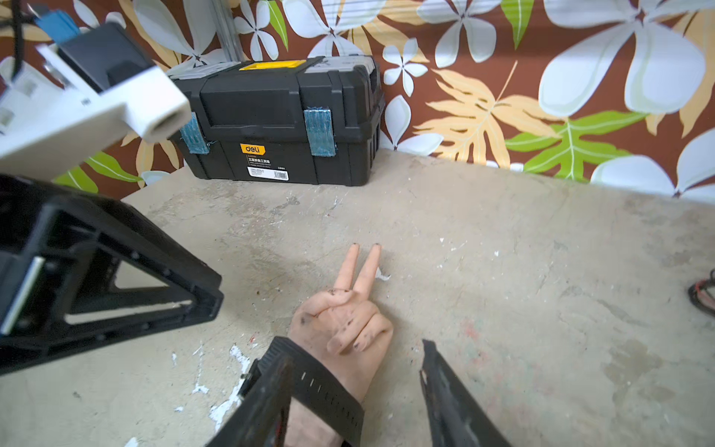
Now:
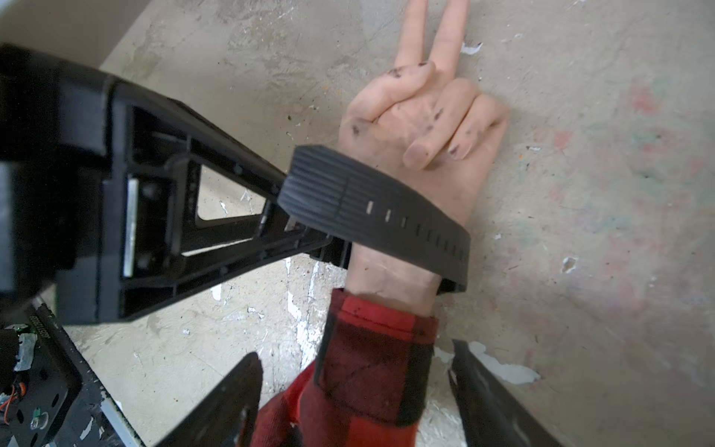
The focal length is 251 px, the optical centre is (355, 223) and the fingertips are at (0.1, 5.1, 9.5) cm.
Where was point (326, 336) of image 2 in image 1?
out of view
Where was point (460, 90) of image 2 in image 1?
[364, 310]
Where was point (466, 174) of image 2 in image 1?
[364, 362]
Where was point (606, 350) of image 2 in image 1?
out of view
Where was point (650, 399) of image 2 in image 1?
out of view
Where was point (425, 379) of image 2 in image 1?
out of view
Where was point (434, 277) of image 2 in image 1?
[337, 436]
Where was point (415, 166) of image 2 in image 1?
[333, 351]
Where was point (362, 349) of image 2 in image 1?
out of view
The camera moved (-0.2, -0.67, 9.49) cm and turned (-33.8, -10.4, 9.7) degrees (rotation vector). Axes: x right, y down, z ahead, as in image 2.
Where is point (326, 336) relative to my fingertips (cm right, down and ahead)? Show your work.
Match in image 1: out of view, so can't triangulate
Estimated depth ≈ 11.9 cm
Right of the camera ≈ -1.4 cm
Down from the camera ≈ 5.0 cm
From the fingertips = (right, down, depth) - fingertips = (-1.4, 5.0, 11.9) - (0.1, 5.1, 9.5) = (-1.5, -0.1, 2.4) cm
Between the fingers? no
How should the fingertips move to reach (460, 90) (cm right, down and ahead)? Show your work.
Match in image 1: (364, 310)
Lens distortion: small, but non-square pixels can throw off triangulation
Estimated depth ≈ 12.6 cm
Right of the camera ≈ 5.2 cm
Down from the camera ≈ -6.2 cm
From the fingertips = (right, down, depth) - fingertips = (5.2, -6.2, 12.6) - (0.1, 5.1, 9.5) = (5.1, -11.3, 3.1) cm
Between the fingers? no
